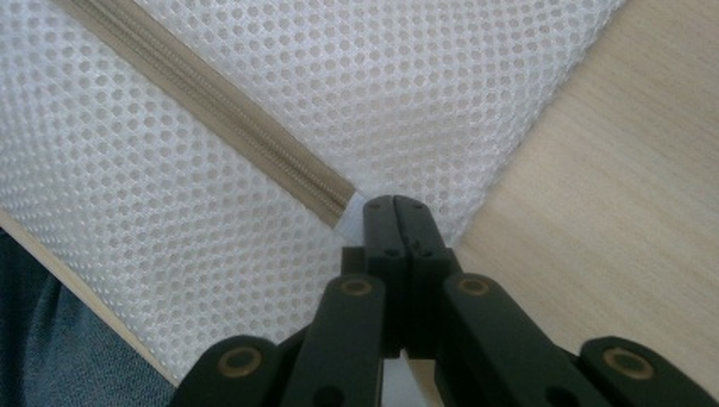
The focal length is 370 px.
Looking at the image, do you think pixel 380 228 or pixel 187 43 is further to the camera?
pixel 187 43

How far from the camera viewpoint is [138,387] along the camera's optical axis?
6.09 inches

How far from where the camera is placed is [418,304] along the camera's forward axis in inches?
2.78

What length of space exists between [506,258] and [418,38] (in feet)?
0.232

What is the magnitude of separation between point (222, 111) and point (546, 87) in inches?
3.79

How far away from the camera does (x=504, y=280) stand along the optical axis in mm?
110

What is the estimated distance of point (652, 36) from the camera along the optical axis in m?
0.105

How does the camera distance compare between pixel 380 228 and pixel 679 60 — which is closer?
pixel 380 228

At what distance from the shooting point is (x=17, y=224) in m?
0.131

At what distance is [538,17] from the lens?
104mm

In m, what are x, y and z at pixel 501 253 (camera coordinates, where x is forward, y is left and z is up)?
(0.110, -0.043, -0.015)

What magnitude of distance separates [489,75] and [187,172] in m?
0.095

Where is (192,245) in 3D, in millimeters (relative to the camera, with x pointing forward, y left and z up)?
(113, 51, -13)

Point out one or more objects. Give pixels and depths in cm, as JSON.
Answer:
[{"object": "zipper", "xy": [211, 128], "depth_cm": 11.4}]

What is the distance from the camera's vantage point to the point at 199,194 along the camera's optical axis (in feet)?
0.372

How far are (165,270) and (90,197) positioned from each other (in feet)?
0.109

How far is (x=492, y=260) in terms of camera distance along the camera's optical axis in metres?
0.110
